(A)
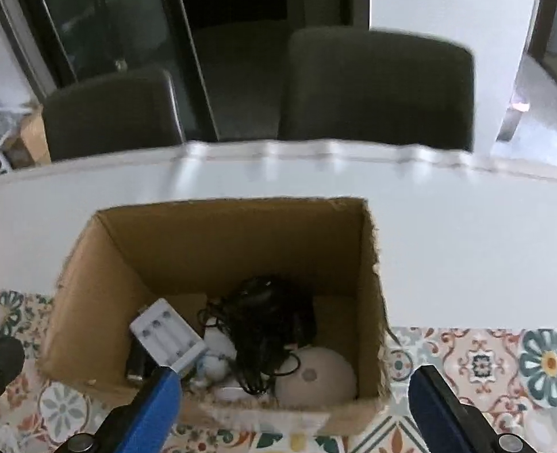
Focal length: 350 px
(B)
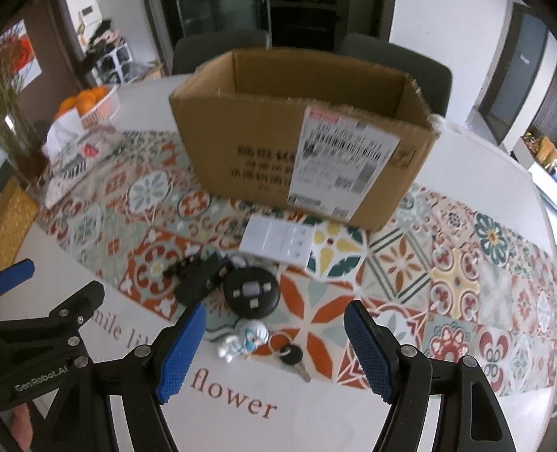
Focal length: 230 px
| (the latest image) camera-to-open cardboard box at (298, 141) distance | 185 mm |
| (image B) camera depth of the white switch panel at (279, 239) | 250 mm |
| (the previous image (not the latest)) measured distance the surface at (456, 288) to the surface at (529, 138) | 1922 mm |
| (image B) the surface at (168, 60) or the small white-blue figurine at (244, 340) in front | the small white-blue figurine at (244, 340) |
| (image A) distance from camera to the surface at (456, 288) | 359 mm |
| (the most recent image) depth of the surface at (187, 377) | 189 mm |
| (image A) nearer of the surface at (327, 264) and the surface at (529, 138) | the surface at (327, 264) |
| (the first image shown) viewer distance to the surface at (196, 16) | 2850 mm |
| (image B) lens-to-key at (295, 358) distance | 197 mm |
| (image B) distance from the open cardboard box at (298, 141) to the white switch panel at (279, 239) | 108 mm |
